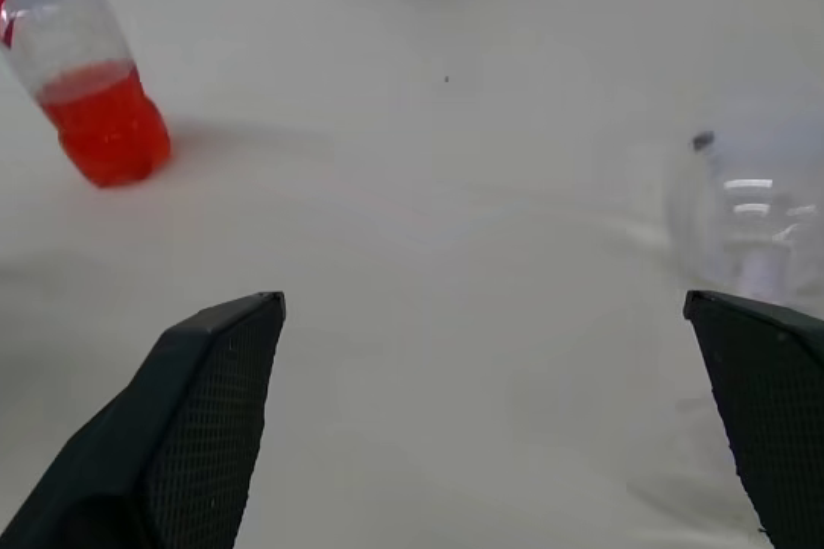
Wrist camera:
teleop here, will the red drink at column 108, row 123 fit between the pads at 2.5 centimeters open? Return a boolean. False
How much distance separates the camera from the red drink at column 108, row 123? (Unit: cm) About 35.4 centimeters
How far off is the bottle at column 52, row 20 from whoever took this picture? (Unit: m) About 0.316 meters
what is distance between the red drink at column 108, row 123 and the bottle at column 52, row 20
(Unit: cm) About 6.2 centimeters
